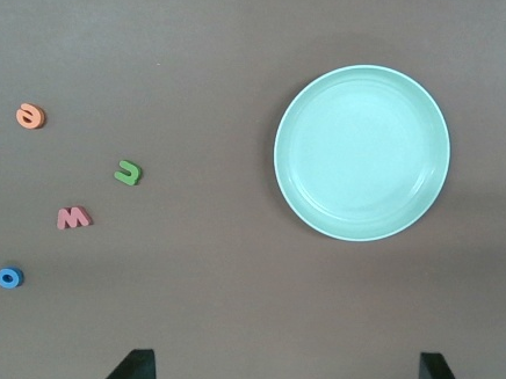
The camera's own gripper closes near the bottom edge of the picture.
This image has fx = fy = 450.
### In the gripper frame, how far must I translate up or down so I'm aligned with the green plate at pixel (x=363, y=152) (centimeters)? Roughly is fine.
Up 7 cm

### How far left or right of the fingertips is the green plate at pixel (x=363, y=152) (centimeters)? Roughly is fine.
Right 6 cm

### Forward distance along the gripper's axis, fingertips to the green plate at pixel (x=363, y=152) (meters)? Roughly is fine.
0.37 m

